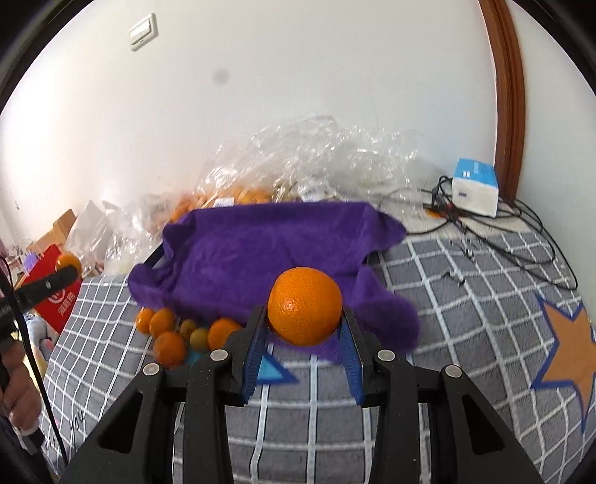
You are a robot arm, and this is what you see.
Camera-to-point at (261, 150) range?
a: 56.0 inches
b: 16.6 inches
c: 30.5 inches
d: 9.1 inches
b
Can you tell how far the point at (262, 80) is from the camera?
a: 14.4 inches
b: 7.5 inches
a
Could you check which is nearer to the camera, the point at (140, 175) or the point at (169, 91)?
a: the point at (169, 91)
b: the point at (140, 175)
a
